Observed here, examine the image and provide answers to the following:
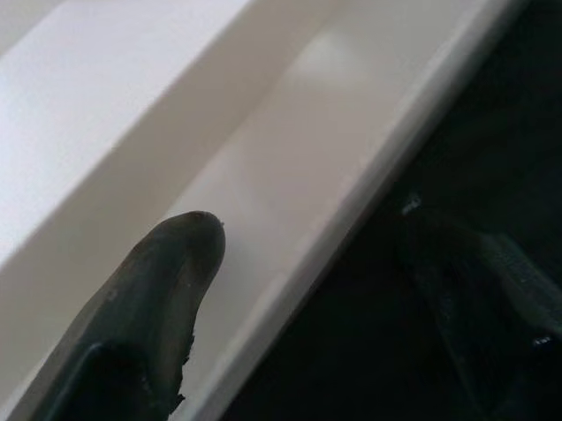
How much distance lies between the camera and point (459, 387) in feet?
0.237

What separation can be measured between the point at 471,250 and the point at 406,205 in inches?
1.38

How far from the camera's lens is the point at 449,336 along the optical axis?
7.7cm

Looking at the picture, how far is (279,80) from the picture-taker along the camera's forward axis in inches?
5.29

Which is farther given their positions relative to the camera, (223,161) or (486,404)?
(223,161)

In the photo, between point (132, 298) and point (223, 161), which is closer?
point (132, 298)

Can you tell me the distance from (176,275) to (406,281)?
0.183 ft

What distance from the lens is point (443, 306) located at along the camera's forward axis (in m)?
0.078

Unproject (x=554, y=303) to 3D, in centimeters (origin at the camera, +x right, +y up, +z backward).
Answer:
(4.4, -1.5, -5.6)

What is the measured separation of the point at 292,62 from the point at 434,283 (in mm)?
100

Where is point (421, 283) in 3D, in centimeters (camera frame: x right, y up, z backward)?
(3.4, -1.8, -8.7)

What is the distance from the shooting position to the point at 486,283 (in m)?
0.065

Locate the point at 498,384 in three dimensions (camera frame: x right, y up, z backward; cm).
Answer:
(4.0, -3.2, -6.4)

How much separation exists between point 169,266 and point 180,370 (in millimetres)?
23

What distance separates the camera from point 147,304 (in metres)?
0.061

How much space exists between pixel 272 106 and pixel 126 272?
8.7 centimetres

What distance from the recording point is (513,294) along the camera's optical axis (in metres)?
0.060

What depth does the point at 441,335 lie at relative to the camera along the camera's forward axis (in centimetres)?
7.9

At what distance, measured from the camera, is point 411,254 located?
0.295ft

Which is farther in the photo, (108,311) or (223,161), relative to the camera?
(223,161)

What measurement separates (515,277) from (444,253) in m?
0.015
